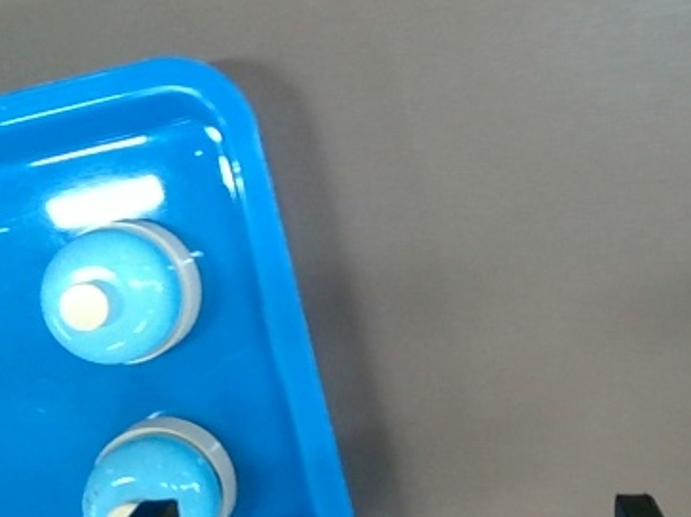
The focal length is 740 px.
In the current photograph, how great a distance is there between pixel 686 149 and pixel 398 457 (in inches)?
7.50

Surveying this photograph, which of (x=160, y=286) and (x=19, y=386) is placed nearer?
(x=160, y=286)

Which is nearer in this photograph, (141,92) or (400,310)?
(141,92)

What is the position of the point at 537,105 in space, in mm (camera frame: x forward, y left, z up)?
(311, -83, 67)

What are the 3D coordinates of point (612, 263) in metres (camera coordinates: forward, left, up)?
(0.314, -0.118, -0.002)

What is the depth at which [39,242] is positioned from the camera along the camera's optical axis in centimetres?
35.8

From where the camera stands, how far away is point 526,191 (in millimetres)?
317

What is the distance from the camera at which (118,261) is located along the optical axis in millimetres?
319

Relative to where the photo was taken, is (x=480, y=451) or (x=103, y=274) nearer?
(x=103, y=274)

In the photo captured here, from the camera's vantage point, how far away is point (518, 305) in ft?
1.064

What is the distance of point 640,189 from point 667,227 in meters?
0.021

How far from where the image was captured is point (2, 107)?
12.46 inches

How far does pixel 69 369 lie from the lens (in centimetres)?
36.5

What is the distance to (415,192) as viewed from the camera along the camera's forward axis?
1.069 feet

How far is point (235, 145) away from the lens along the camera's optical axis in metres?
0.304

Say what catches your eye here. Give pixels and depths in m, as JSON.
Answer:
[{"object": "tray", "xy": [299, 411], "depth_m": 0.317}]

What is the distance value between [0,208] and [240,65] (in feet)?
0.425

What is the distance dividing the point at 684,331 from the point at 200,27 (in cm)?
25.4
